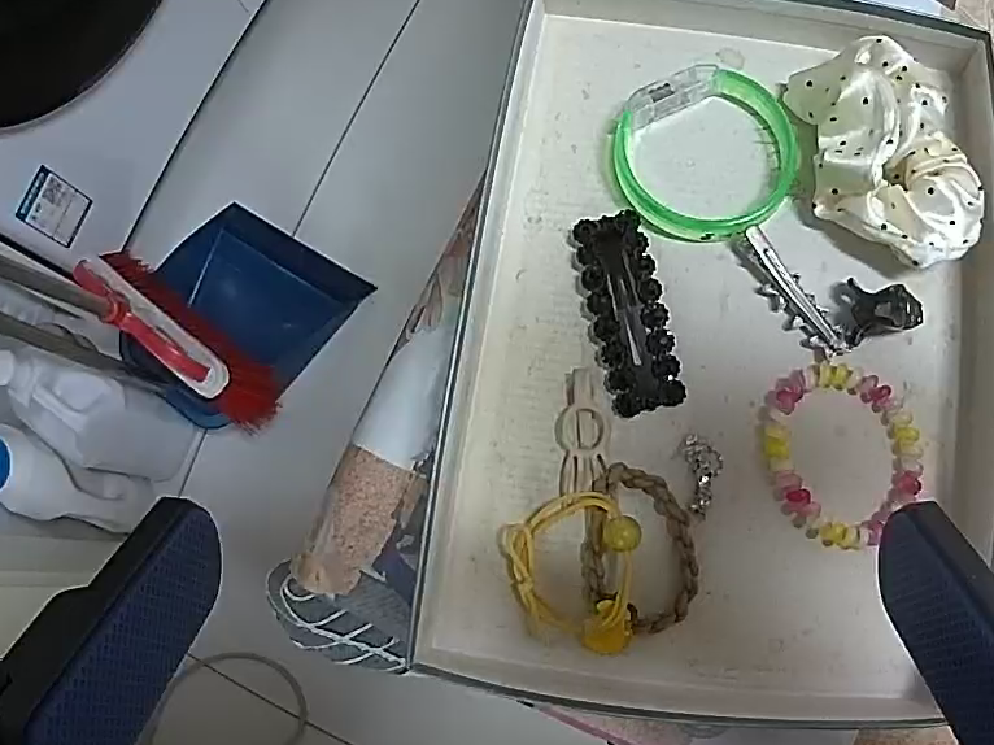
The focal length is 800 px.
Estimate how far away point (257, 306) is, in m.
0.940
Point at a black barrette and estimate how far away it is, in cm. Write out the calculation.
Position in the image: (615, 265)
Opposite edges: (603, 218), (650, 409)
Span in the image = sqrt((650 - 603)^2 + (409 - 218)^2) = 197 px
Real span: about 7.8 cm
Depth = focal length * real span / span in the image = 800 * 7.8 / 197 = 31.7 cm
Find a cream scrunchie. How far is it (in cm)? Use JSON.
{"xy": [897, 178], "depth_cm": 31.5}
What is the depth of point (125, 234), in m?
0.939
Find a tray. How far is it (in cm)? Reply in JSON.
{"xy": [788, 635], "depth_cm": 27.7}
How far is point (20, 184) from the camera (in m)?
0.732
